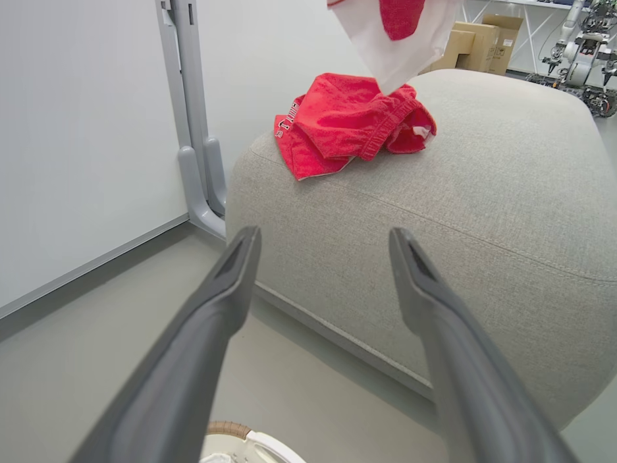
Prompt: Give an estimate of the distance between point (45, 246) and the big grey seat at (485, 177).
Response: roughly 68.2cm

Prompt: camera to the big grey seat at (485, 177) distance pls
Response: roughly 38.5cm

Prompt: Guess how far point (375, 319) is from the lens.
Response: roughly 42.4cm

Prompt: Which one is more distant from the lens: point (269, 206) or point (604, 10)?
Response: point (604, 10)

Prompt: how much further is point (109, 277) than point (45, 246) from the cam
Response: roughly 14.5cm

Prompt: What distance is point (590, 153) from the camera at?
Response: roughly 50.5cm

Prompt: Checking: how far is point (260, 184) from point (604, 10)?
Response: roughly 308.4cm

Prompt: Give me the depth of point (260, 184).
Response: roughly 46.0cm

